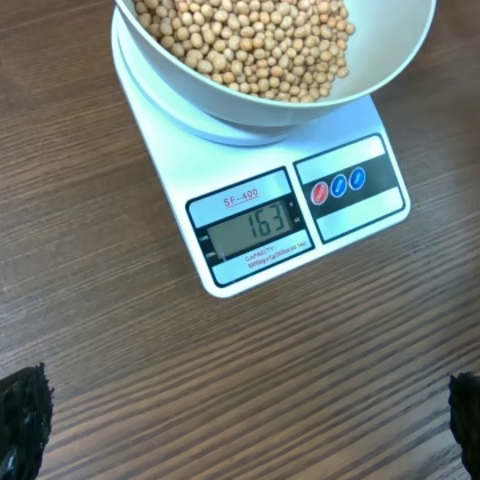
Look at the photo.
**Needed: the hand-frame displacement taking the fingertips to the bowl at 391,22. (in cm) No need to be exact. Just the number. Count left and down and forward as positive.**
(-7, -8, +20)

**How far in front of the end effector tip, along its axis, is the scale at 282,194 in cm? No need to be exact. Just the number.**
18

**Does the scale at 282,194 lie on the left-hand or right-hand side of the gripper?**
right

